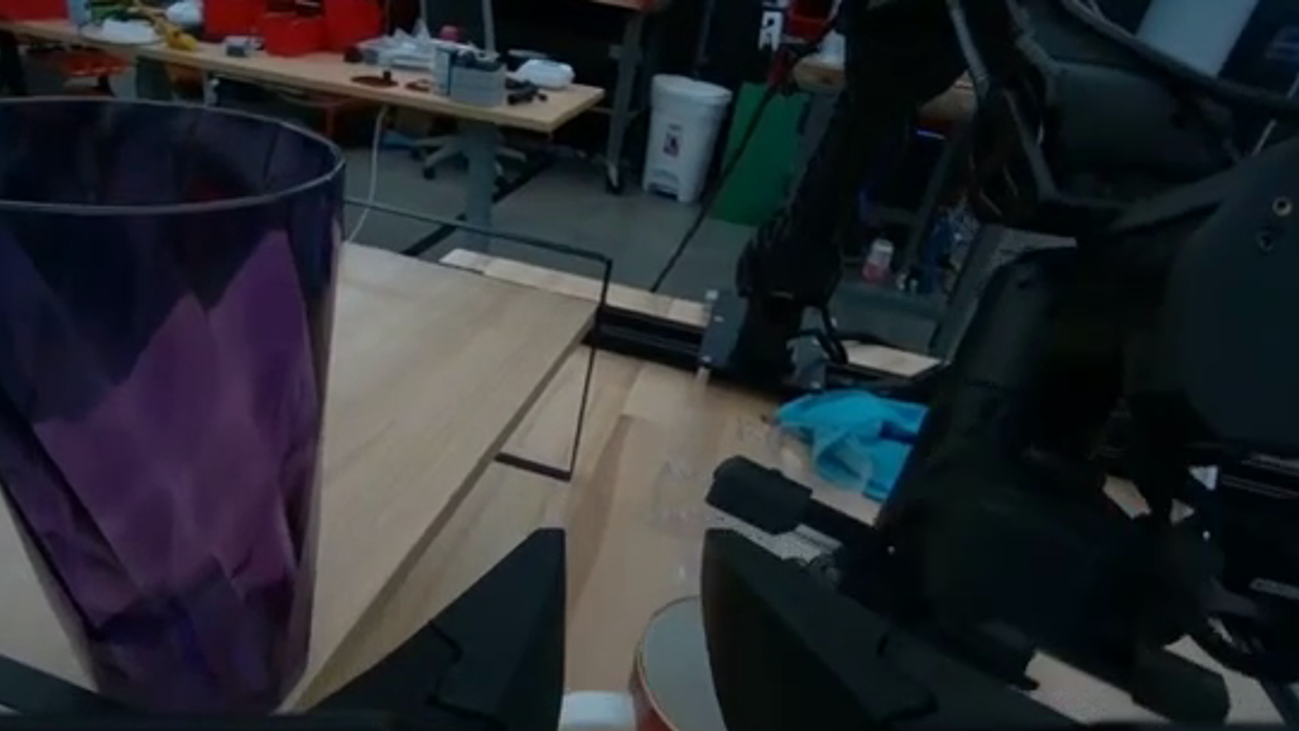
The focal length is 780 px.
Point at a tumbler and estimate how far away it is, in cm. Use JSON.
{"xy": [109, 231], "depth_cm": 13.9}
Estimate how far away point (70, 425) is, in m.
0.161
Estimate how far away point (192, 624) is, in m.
0.199
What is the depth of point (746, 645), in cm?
8.6
